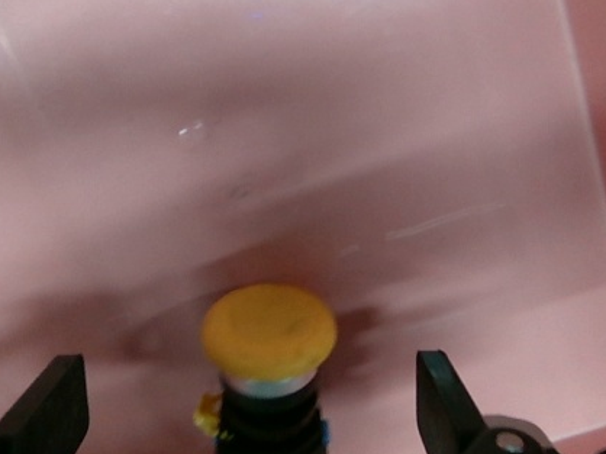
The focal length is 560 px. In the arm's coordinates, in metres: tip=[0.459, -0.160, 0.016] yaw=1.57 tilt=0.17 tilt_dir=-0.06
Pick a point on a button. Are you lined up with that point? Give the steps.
Button: at (268, 390)
Going straight down, the gripper lands at: (252, 363)
Gap right in the picture ≈ 0.005 m
Gap up in the picture ≈ -0.009 m
Picture right, in the arm's axes = (cos(yaw), sin(yaw)) = (cos(1.57), sin(1.57)) = (0.001, 1.000)
Picture up, in the arm's axes = (-sin(yaw), cos(yaw)) = (-1.000, 0.001)
Move = gap right × picture right + gap up × picture up = 0.005 × (0.001, 1.000) + (-0.009) × (-1.000, 0.001) = (0.009, 0.005) m
Target = tip + move = (0.459, -0.160) + (0.009, 0.005) = (0.468, -0.155) m
Distance to move = √(0.009² + 0.005²) = 0.010 m
Lined up (within 0.02 m)? 0.010 < 0.02, so yes
